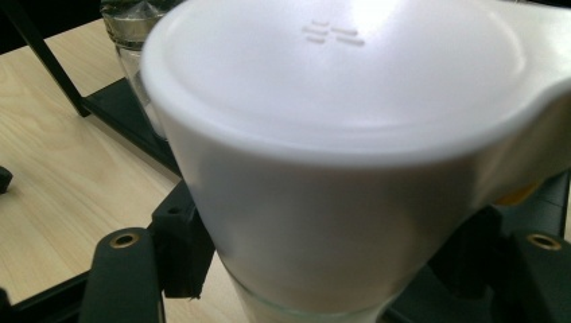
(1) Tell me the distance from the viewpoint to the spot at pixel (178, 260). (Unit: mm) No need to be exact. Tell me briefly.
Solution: Somewhere near 72 mm.
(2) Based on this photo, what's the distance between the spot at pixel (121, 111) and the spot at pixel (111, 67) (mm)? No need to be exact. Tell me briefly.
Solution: Around 105 mm, point to point.
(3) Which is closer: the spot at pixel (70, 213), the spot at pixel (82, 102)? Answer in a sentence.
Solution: I'd say the spot at pixel (70, 213).
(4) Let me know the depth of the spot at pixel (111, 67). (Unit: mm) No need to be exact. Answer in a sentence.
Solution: It's 316 mm away.
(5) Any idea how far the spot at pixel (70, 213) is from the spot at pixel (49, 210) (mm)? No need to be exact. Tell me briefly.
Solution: Around 15 mm.
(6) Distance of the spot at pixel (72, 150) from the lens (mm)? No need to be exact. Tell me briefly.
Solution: Close to 234 mm.
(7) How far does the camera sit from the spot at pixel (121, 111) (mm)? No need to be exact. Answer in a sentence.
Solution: The spot at pixel (121, 111) sits about 246 mm away.
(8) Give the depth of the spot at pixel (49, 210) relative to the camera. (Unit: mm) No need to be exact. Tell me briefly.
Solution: 195 mm or so.
